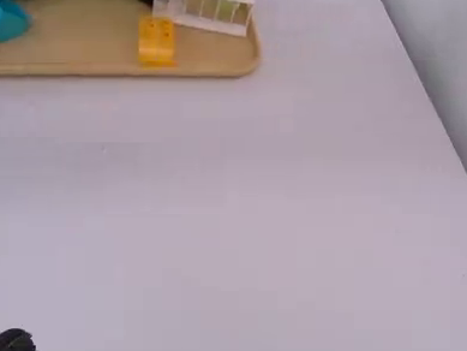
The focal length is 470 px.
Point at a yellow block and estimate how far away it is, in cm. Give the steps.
Location: (155, 30)
Edge pixels: (138, 40), (173, 40)
Apparent size = 173 - 138 = 35 px
Real size ~ 3.1 cm
Distance = focal length * real size / apparent size = 470 * 3.1 / 35 = 41.6 cm
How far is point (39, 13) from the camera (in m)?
0.441
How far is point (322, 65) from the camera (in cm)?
49.9
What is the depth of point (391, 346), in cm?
36.1
